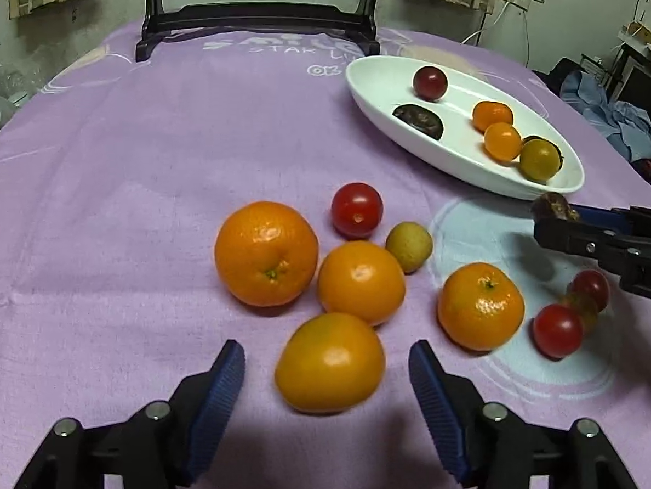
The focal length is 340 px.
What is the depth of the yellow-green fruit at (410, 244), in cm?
17.4
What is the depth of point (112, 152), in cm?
20.0
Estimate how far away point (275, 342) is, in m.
0.139
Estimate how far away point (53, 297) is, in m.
0.127
